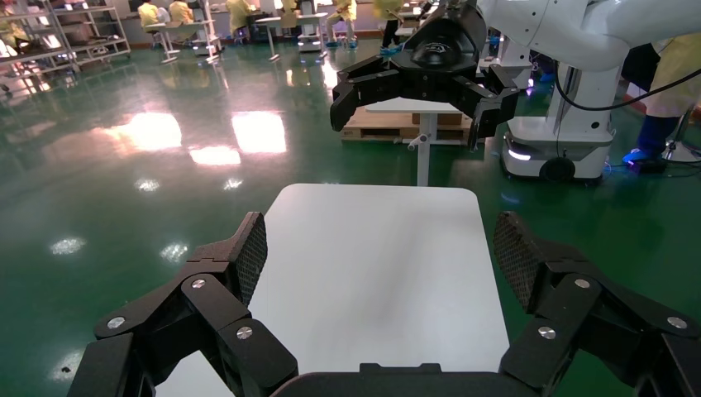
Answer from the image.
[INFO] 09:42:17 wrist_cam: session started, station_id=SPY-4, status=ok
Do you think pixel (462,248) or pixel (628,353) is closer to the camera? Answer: Pixel (628,353) is the nearer one.
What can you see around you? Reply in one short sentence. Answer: I can see white tables, black grippers, a white robot, metal shelves, a wooden pallet and people in yellow on a shiny green floor.
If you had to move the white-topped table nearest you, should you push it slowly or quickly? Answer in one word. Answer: Slowly
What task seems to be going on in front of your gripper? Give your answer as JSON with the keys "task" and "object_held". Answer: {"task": "none clear; the gripper is open over an empty white surface", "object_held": null}
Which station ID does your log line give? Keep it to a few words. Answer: Station ID SPY-4
